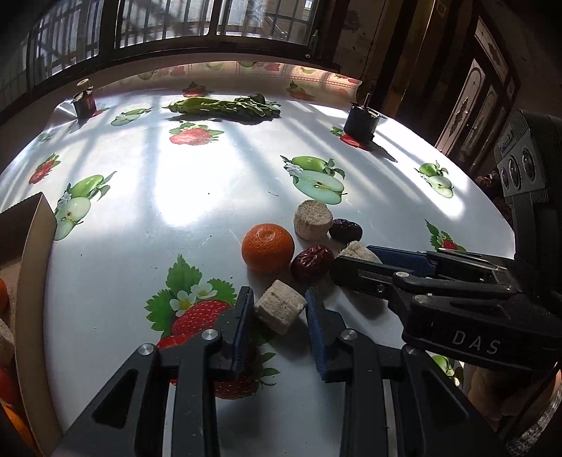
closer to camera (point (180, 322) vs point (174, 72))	point (180, 322)
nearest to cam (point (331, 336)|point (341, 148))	point (331, 336)
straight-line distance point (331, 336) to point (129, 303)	0.114 m
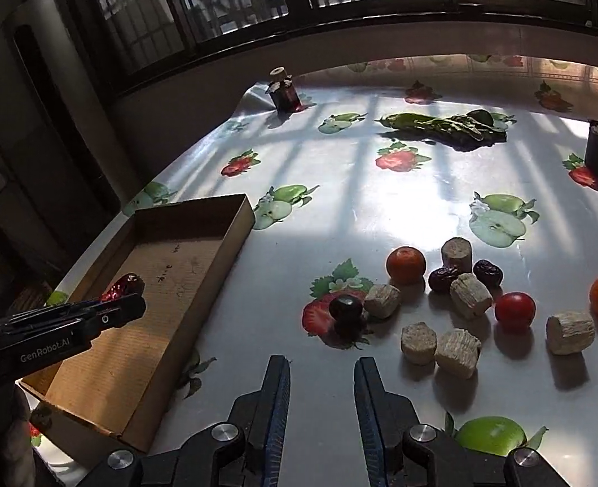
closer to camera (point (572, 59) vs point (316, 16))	point (572, 59)
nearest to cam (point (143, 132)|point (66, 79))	point (66, 79)
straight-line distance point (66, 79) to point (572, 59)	2.274 m
